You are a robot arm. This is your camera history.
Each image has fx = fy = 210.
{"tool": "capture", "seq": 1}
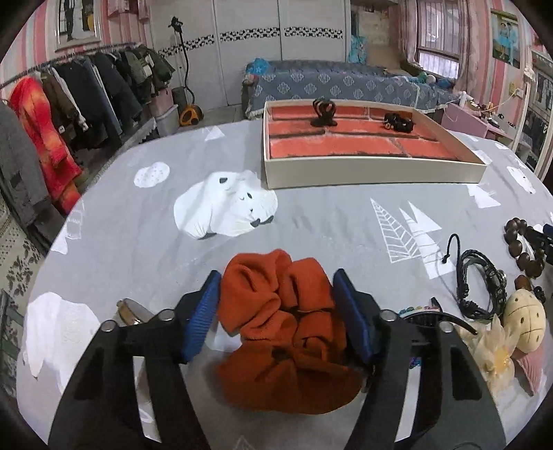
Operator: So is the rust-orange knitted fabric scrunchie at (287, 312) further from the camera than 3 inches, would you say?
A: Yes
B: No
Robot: A
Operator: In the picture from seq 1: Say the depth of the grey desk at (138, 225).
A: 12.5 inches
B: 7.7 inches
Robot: B
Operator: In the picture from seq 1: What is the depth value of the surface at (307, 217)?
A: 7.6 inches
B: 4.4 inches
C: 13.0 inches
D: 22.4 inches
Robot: A
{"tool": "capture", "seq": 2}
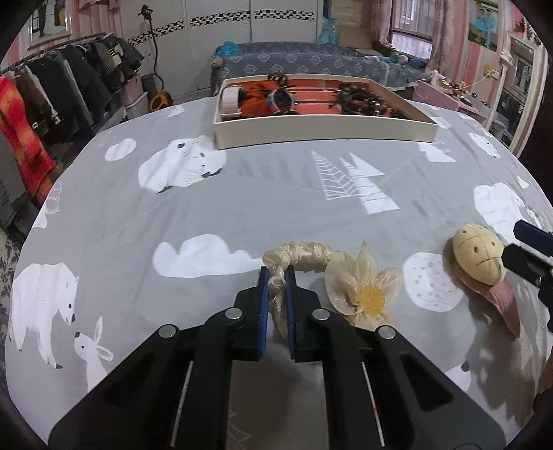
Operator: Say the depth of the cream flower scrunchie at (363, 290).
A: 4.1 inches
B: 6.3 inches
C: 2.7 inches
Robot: A
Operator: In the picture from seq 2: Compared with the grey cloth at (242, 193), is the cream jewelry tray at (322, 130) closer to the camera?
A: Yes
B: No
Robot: B
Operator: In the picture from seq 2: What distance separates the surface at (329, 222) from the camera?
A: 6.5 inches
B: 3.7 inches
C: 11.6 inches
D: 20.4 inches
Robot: A
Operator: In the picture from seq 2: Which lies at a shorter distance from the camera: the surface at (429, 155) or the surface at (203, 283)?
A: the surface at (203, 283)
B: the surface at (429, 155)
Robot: A
